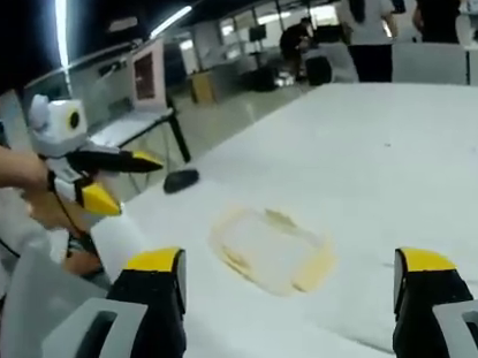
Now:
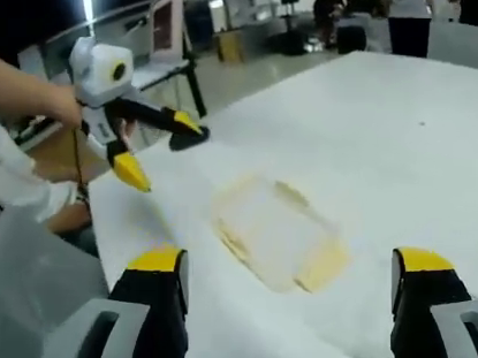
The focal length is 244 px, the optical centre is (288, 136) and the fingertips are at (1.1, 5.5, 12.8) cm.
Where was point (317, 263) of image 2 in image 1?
[311, 270]
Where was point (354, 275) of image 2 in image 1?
[343, 274]
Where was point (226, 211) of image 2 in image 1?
[227, 238]
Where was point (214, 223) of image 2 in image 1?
[218, 250]
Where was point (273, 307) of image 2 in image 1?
[277, 308]
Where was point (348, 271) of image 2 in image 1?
[337, 271]
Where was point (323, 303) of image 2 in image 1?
[319, 299]
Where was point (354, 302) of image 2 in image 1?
[346, 294]
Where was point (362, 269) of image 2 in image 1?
[350, 269]
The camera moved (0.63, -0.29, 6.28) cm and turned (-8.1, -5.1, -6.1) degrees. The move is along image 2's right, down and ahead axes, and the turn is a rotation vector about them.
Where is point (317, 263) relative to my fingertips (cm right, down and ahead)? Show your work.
Same point in image 1: (311, 270)
Lens distortion: too large to triangulate
Depth ≈ 23.9 cm
Right of the camera ≈ 3.1 cm
Down from the camera ≈ 13.9 cm
Offset = (right, down, depth) - fingertips = (3.1, 13.9, 23.9) - (1.1, 5.5, 12.8) = (2.0, 8.4, 11.1) cm
Between the fingers? no
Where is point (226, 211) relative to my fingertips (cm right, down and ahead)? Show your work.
Same point in image 1: (227, 238)
Lens distortion: too large to triangulate
Depth ≈ 32.8 cm
Right of the camera ≈ -8.8 cm
Down from the camera ≈ 10.6 cm
Offset = (right, down, depth) - fingertips = (-8.8, 10.6, 32.8) - (1.1, 5.5, 12.8) = (-9.9, 5.1, 20.0) cm
Between the fingers? no
